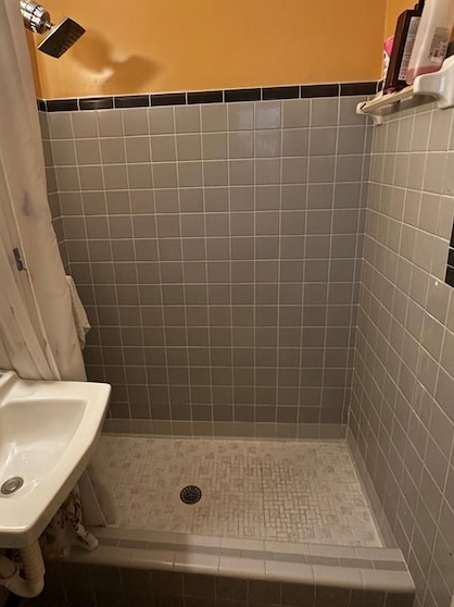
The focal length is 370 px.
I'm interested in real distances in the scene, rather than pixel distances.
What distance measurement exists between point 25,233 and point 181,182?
2.29 feet

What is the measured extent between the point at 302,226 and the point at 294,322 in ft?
1.40

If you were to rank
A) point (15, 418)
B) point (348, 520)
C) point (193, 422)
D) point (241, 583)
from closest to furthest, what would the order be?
1. point (15, 418)
2. point (241, 583)
3. point (348, 520)
4. point (193, 422)

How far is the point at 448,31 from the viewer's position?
88cm

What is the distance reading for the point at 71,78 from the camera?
1.36 m

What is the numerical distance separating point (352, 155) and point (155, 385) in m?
1.35

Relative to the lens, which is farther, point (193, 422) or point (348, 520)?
point (193, 422)

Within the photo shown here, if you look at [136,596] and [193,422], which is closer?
[136,596]

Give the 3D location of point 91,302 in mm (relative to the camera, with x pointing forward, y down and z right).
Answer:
(1691, -14, -635)

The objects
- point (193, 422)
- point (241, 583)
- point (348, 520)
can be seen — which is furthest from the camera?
point (193, 422)

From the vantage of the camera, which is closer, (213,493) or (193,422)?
(213,493)

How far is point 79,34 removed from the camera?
3.73 feet

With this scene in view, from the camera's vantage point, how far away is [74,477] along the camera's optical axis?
810 mm

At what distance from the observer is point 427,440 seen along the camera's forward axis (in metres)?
1.09

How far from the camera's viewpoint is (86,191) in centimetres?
151

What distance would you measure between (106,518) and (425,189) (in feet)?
4.84

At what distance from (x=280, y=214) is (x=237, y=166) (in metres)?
0.26

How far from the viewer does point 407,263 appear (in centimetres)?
117

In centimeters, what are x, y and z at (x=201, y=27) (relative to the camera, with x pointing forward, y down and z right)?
(129, -104, -10)

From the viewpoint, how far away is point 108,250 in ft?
5.26

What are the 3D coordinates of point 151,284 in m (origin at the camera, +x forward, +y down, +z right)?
(1.65, -0.10, -0.35)

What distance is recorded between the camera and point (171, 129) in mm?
1409

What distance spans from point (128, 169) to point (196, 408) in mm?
1160
